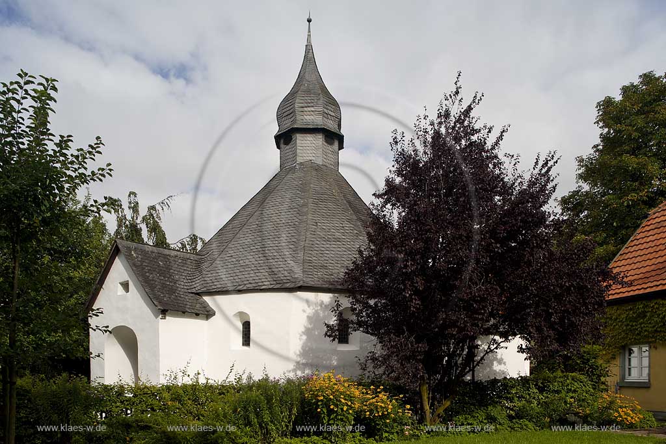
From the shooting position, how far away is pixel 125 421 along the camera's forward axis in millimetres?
10461

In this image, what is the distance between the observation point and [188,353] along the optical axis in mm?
17328

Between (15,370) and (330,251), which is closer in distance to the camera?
(15,370)

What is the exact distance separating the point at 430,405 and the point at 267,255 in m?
7.38

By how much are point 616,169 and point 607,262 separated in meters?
4.73

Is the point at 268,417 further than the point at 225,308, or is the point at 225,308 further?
the point at 225,308

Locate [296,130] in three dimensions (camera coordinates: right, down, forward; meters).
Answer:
(-1.54, -3.85, 22.48)

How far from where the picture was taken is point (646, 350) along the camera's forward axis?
14.9 m

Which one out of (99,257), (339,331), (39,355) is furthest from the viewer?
(99,257)

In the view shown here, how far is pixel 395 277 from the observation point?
11.7 metres

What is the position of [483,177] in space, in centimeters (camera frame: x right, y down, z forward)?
(324, -95, 1152)

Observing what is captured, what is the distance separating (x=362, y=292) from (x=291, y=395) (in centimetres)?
281

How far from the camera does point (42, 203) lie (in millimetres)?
7035

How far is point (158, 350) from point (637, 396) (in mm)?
14026

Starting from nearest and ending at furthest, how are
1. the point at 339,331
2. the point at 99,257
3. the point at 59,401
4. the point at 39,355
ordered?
1. the point at 39,355
2. the point at 59,401
3. the point at 339,331
4. the point at 99,257

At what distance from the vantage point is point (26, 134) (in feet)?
23.9

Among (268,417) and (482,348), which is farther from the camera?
(482,348)

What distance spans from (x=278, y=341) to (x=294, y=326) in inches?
28.4

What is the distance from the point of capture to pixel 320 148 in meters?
22.4

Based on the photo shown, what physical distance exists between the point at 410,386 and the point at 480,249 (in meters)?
3.31

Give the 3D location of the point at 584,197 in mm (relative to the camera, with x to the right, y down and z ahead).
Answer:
(13205, -1264, 28109)

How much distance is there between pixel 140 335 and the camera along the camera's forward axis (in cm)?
1703

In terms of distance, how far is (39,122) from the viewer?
7309 mm
